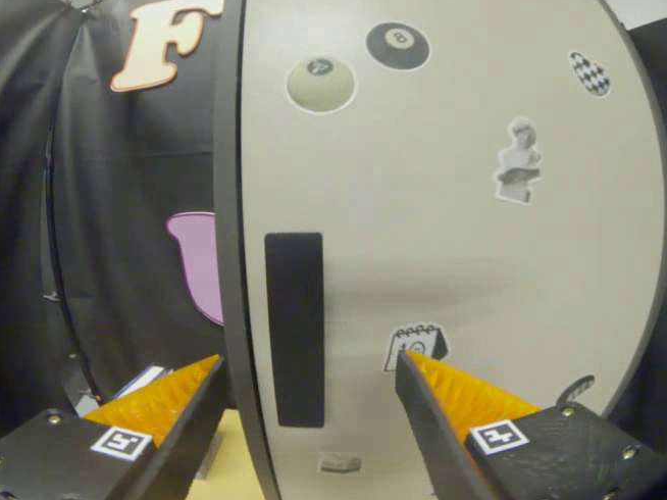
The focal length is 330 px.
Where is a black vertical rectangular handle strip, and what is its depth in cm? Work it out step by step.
Position in the image: (295, 328)
Edges: (270, 331), (324, 329)
Span in pixels = sqrt((324 - 270)**2 + (331 - 329)**2) = 54 px
Actual span ~ 3.3 cm
Distance from the camera = focal length * actual span / span in pixels = 330 * 3.3 / 54 = 20.2 cm
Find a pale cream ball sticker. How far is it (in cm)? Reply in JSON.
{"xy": [321, 85], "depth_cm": 18.7}
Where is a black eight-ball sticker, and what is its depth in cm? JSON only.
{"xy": [398, 45], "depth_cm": 18.1}
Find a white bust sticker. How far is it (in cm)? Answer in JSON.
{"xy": [518, 162], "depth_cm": 18.1}
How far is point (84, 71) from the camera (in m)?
0.619
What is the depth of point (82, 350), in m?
0.653
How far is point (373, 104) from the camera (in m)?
0.186
